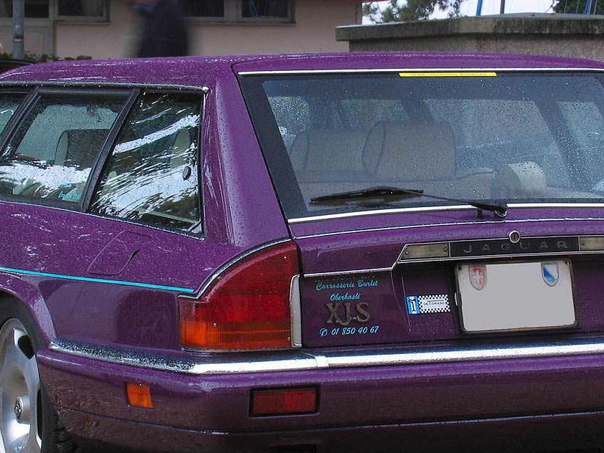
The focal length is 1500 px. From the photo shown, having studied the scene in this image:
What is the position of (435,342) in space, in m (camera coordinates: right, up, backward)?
(0.35, -0.30, -3.91)

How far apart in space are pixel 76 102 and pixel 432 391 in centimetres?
168

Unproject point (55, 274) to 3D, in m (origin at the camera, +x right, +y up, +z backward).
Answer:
(-0.72, -0.14, -4.33)

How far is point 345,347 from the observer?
3.83 metres

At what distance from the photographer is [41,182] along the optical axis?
4808 mm

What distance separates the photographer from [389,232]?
153 inches

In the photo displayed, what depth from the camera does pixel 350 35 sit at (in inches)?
602

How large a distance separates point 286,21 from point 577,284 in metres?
36.8

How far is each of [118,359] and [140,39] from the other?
499 cm

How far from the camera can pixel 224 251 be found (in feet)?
12.5

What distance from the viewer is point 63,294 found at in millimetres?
4270

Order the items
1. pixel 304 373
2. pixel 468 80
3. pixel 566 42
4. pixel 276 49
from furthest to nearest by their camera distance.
1. pixel 276 49
2. pixel 566 42
3. pixel 468 80
4. pixel 304 373

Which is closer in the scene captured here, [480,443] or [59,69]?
[480,443]

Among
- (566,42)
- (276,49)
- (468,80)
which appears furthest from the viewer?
(276,49)

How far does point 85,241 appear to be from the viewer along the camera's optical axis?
4.29 m

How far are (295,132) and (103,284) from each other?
67cm

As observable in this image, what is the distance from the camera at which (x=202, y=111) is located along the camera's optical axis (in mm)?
4166

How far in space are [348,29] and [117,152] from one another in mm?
11003

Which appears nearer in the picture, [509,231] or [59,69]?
[509,231]

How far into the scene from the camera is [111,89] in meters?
4.66

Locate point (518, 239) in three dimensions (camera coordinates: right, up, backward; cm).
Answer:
(58, -3, -398)

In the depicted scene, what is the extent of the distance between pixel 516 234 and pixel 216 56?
103cm
